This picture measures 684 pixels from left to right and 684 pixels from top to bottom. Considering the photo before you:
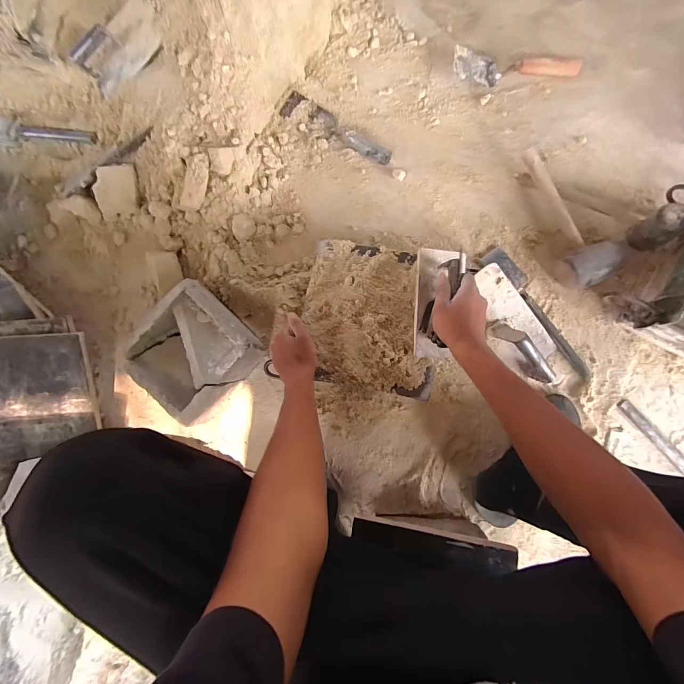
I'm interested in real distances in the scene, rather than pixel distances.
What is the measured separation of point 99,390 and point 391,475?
645 mm

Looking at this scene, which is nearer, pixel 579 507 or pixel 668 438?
pixel 579 507

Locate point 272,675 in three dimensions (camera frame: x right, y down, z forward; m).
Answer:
(-0.043, 0.206, 0.203)

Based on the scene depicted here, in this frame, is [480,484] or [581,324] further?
[581,324]

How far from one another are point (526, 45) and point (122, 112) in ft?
2.914

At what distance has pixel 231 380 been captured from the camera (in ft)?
2.092

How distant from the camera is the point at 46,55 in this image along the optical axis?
72.5 centimetres

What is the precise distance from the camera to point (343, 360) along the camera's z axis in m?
0.550

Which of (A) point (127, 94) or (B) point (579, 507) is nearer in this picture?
(B) point (579, 507)

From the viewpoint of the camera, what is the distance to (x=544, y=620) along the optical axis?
1.184 feet

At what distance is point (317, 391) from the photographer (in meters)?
0.675

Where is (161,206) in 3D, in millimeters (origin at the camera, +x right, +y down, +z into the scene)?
(-383, -286, 697)

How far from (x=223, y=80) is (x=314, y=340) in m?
0.535

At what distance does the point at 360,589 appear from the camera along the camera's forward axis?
1.459 feet

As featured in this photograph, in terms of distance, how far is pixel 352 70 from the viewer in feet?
2.429

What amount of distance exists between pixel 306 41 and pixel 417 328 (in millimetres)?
656

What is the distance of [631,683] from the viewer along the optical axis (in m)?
0.295

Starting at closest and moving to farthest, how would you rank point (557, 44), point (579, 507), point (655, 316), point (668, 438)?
point (579, 507) → point (655, 316) → point (668, 438) → point (557, 44)

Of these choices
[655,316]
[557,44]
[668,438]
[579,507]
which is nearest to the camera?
[579,507]

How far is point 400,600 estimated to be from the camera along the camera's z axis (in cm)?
43.4

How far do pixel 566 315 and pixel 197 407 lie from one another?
73.8 centimetres

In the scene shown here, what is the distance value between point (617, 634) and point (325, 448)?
47.1 cm

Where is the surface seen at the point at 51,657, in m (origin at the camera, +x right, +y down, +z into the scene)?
(-0.539, 0.586, 0.611)
